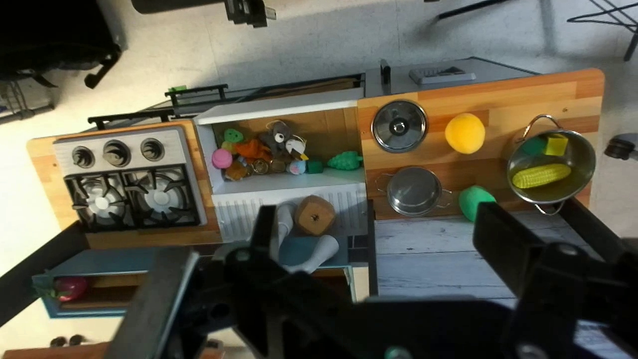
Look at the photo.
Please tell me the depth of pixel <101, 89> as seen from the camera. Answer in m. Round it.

Approx. 1.37 m.

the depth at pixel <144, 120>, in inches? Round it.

Approx. 34 in.

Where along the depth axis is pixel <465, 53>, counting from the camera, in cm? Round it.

Approx. 117 cm.

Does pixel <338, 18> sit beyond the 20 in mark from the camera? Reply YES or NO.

YES.

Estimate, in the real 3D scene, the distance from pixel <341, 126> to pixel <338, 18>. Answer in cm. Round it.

Approx. 56 cm.

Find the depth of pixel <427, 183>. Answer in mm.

Approx. 728 mm.

